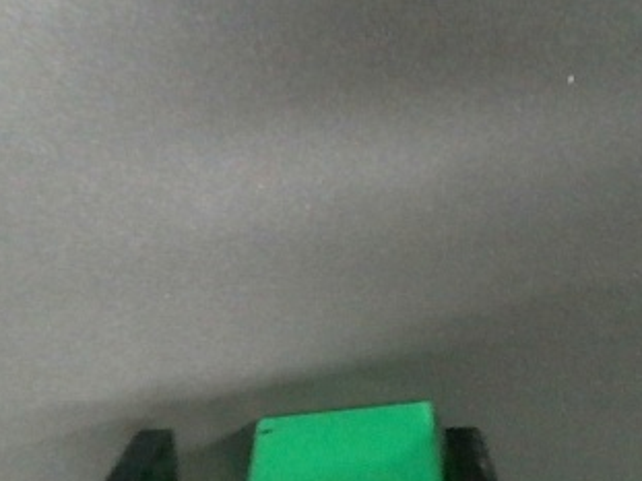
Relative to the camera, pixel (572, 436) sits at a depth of 6.1 inches.
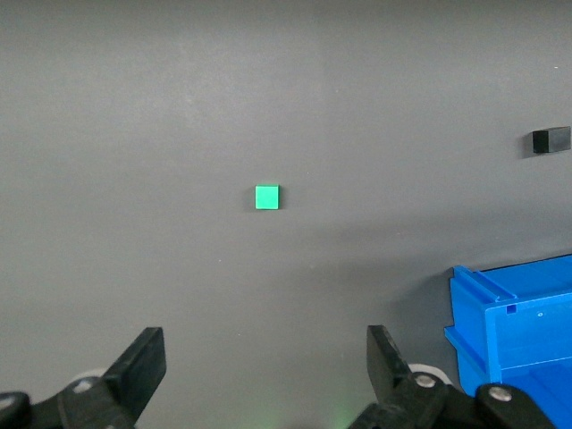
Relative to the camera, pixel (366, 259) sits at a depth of 23.4 inches.
